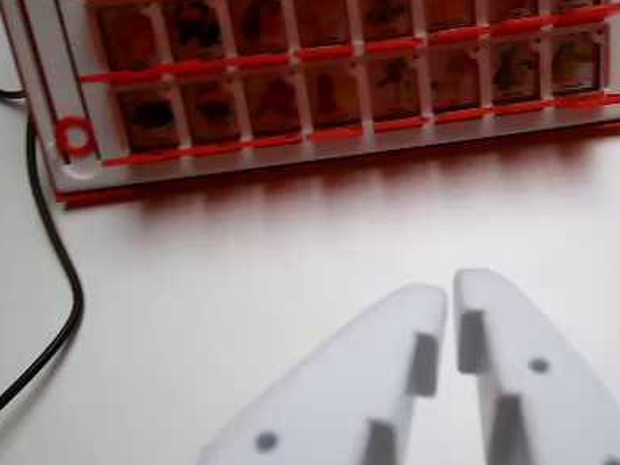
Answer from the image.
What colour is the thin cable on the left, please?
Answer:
The thin cable is black.
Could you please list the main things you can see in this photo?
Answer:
A board holding rows of small picture cards, a thin cable, a pale flat surface and two gripper fingers are in view.
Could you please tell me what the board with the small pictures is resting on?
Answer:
A pale flat surface
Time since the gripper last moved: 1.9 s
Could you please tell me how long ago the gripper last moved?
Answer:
1.9 s ago
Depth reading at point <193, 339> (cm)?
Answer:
25.8 cm
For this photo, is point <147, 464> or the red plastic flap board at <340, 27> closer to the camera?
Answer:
point <147, 464>
